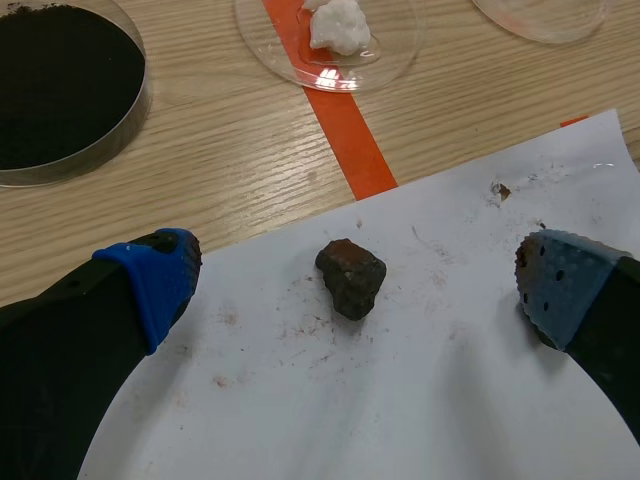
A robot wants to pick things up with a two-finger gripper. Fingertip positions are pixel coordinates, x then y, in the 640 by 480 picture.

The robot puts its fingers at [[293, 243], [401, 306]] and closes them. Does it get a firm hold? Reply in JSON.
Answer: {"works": true}

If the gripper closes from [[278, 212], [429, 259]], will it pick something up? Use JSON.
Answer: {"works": false, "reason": "slips"}

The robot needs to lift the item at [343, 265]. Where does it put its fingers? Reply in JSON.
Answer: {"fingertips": [[295, 236], [396, 325]]}

